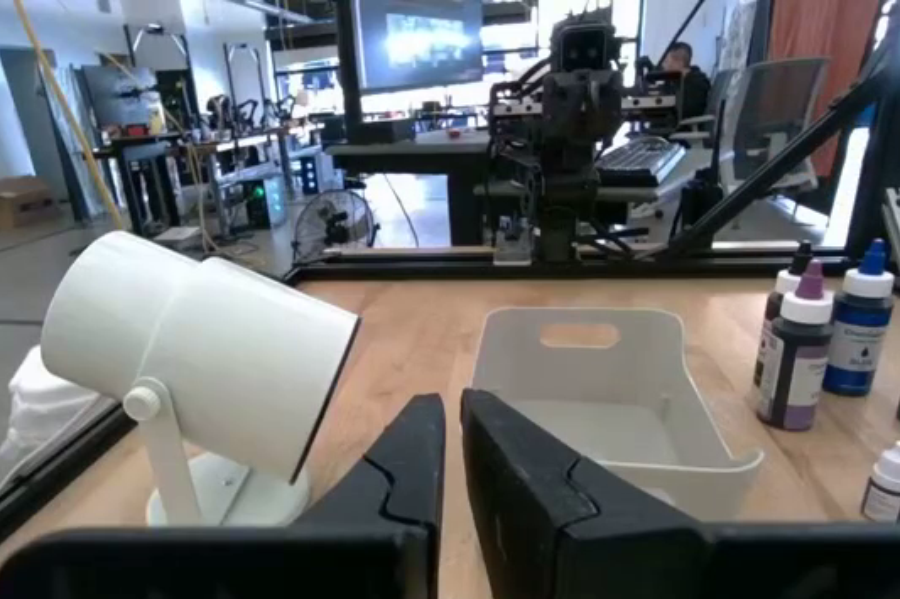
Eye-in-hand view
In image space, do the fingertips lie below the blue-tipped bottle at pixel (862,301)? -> Yes.
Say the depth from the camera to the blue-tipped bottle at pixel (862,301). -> Estimated at 15.6 inches.
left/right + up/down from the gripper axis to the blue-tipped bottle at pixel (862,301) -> The gripper should go 13.0 inches right and 2.9 inches down.
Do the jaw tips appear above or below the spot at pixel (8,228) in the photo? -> The jaw tips appear below the spot at pixel (8,228) in the photo.
